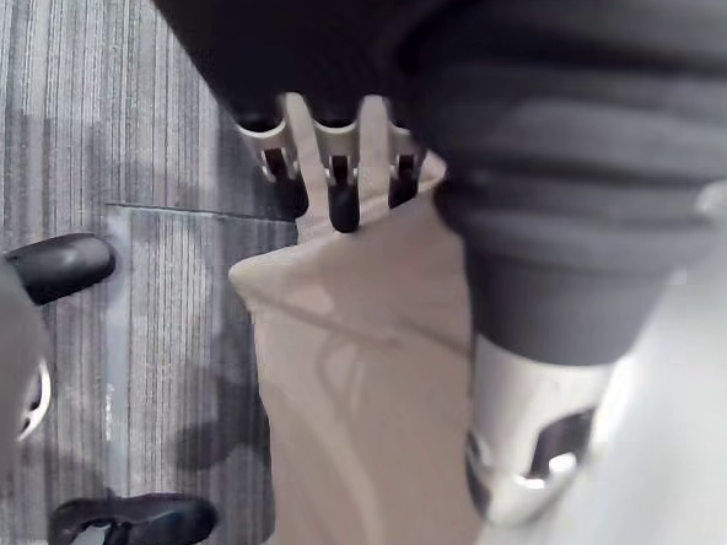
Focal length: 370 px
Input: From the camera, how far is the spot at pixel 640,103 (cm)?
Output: Looks like 4.4 cm.
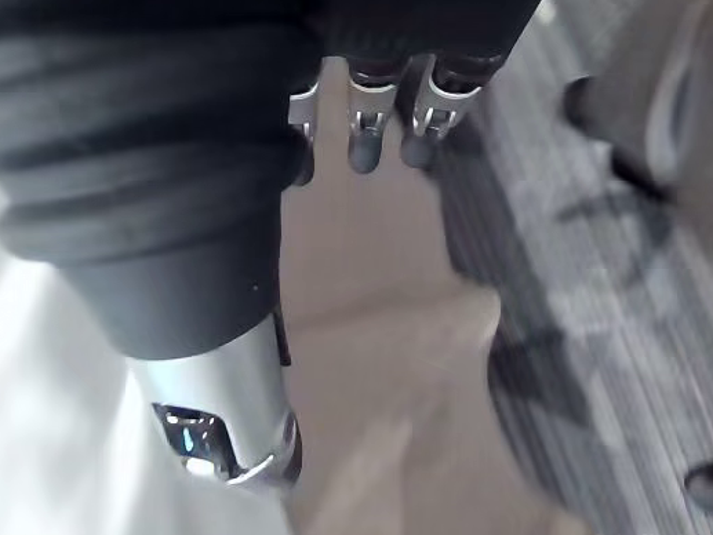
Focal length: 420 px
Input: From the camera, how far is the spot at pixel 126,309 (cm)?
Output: Looks like 5.8 cm.
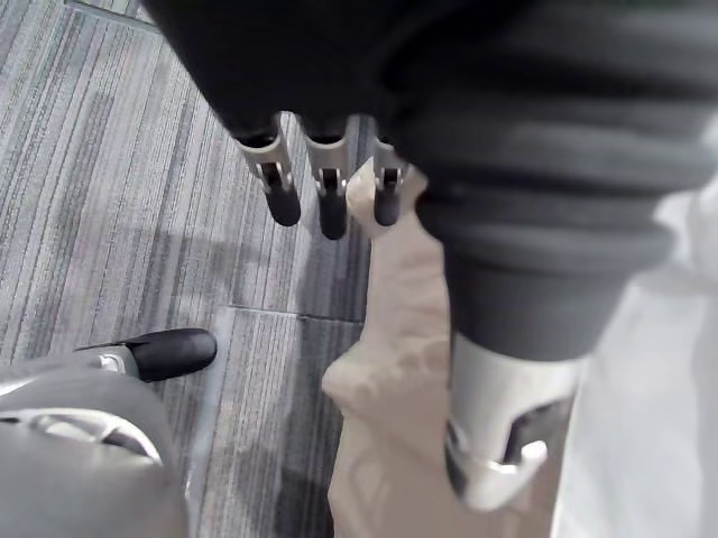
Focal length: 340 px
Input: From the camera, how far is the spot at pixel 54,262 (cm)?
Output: Looks like 47.9 cm.
